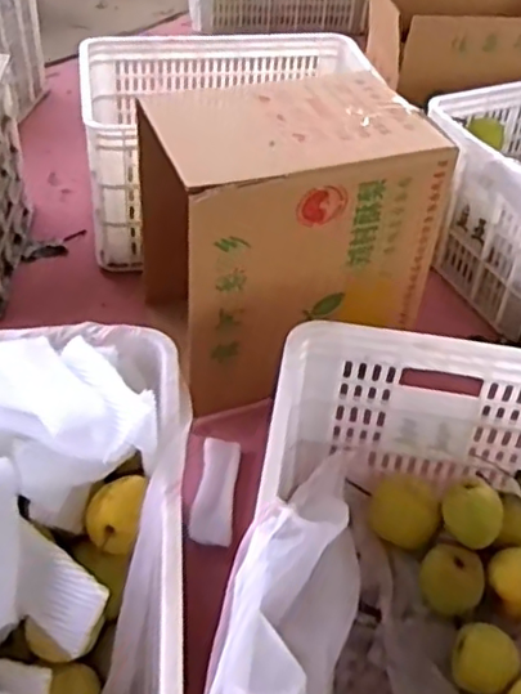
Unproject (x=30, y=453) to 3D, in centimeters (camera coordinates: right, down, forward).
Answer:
(-21.2, 9.3, 71.5)

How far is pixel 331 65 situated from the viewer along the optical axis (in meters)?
1.419

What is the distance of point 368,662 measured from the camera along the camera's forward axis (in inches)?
34.10

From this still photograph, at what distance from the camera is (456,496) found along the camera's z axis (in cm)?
89.3

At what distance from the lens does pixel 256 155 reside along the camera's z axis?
85.7 centimetres

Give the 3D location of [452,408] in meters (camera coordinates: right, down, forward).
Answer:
(0.220, 0.066, 0.875)

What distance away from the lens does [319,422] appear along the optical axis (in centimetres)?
92.2

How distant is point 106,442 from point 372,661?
1.321 feet

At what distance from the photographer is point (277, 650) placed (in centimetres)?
58.4

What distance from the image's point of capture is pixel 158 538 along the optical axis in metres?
0.664

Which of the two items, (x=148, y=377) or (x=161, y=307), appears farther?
(x=161, y=307)

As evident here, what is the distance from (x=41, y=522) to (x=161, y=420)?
14.3 centimetres

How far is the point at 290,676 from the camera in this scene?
1.907 ft

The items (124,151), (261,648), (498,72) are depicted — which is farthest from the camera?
(498,72)

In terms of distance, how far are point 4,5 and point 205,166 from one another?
35.95 inches

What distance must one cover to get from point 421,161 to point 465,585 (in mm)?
488

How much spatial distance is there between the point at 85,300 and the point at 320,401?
0.516 metres

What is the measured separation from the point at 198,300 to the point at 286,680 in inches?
17.64

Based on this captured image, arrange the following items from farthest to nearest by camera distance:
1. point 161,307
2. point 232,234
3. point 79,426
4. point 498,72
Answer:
point 498,72, point 161,307, point 232,234, point 79,426

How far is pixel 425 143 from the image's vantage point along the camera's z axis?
898mm

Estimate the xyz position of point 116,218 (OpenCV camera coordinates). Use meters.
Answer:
(-0.238, -0.216, 1.217)

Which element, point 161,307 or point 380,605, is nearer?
point 380,605

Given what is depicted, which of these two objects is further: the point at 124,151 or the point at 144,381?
the point at 124,151
